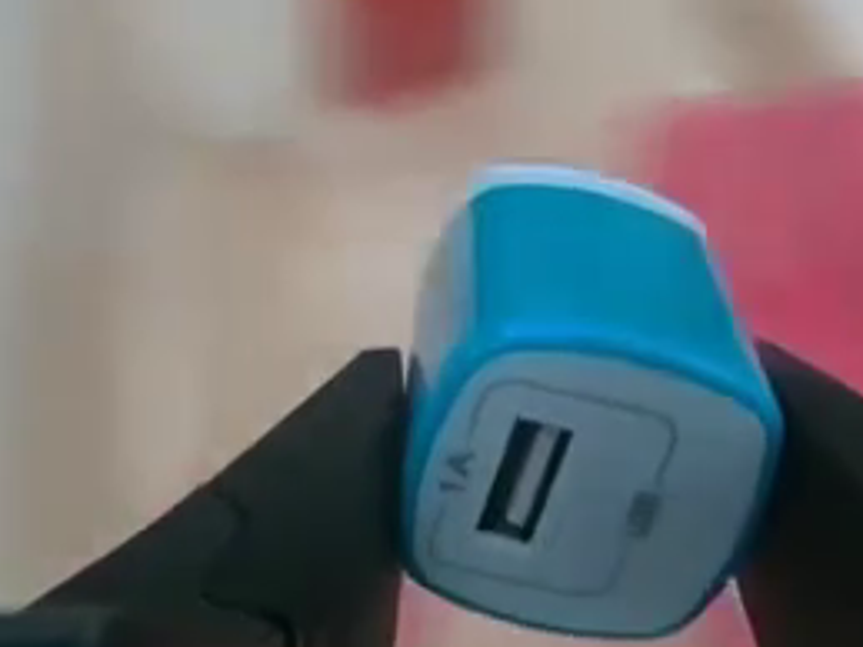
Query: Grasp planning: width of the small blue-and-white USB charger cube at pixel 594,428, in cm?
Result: I'd estimate 2.9cm.
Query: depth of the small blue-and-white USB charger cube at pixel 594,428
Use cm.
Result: The depth is 8.2cm.
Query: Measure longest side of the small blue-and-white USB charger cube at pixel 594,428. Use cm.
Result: I'd guess 4.1cm.
